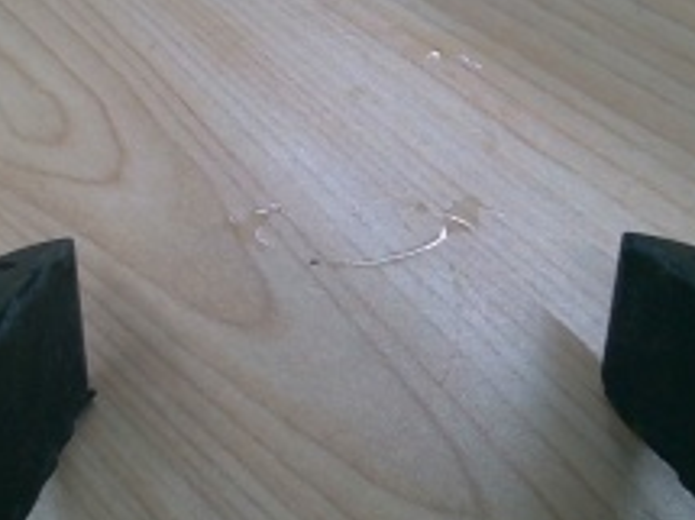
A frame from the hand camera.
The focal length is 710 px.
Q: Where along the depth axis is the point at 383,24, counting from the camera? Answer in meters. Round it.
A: approximately 0.14 m
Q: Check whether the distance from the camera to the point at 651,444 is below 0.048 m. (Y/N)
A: N
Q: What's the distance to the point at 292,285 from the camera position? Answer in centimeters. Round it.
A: approximately 11 cm
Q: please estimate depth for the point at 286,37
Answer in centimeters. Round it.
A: approximately 13 cm
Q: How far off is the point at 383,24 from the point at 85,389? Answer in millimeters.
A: approximately 87 mm
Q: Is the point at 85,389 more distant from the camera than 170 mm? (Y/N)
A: N
